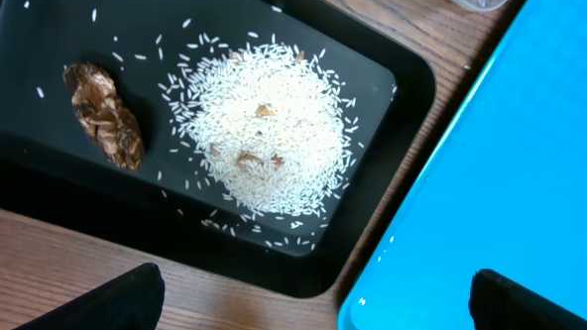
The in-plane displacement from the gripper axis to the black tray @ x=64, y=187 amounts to 0.17 metres to the left and 0.04 metres down.
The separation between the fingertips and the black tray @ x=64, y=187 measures 0.21 metres.
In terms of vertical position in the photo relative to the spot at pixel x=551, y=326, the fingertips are further up.
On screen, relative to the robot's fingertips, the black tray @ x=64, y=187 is higher.
